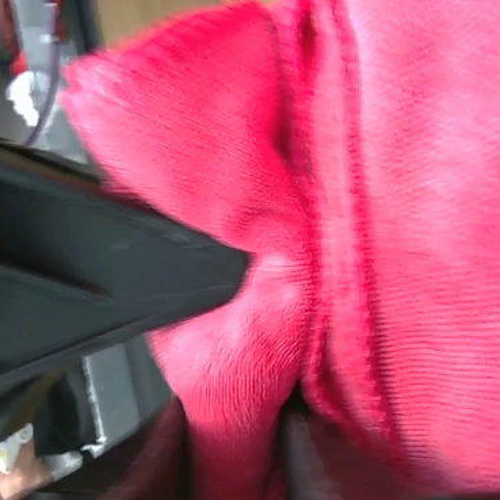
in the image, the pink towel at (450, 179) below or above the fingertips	Above
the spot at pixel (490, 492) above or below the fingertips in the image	Below
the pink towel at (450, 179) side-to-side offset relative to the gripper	Right 38 millimetres
